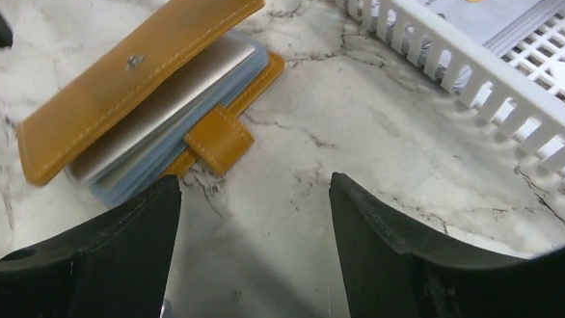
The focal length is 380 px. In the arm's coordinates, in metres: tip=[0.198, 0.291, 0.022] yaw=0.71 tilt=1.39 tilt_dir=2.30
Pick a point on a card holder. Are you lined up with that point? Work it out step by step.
Card holder: at (99, 105)
Spot straight below the gripper: (257, 193)
Gap right in the picture ≈ -0.047 m
Gap up in the picture ≈ 0.017 m
Picture right, in the arm's axes = (cos(yaw), sin(yaw)) = (cos(0.71), sin(0.71)) = (0.758, 0.652)
Picture up, in the arm's axes = (-sin(yaw), cos(yaw)) = (-0.652, 0.758)
Move = gap right × picture right + gap up × picture up = -0.047 × (0.758, 0.652) + 0.017 × (-0.652, 0.758) = (-0.047, -0.018) m
Target = tip + move = (0.198, 0.291) + (-0.047, -0.018) = (0.151, 0.273) m
Length of the move = √((-0.047)² + (-0.018)²) = 0.050 m
Lined up (within 0.02 m)? 0.050 ≥ 0.02, so no
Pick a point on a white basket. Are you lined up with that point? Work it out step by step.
White basket: at (530, 105)
Spot straight below the gripper: (257, 193)
Gap right in the picture ≈ 0.093 m
Gap up in the picture ≈ 0.008 m
Picture right, in the arm's axes = (cos(yaw), sin(yaw)) = (cos(0.71), sin(0.71)) = (0.758, 0.652)
Picture up, in the arm's axes = (-sin(yaw), cos(yaw)) = (-0.652, 0.758)
Move = gap right × picture right + gap up × picture up = 0.093 × (0.758, 0.652) + 0.008 × (-0.652, 0.758) = (0.065, 0.067) m
Target = tip + move = (0.198, 0.291) + (0.065, 0.067) = (0.263, 0.358) m
Length of the move = √(0.065² + 0.067²) = 0.093 m
Lined up (within 0.02 m)? 0.093 ≥ 0.02, so no
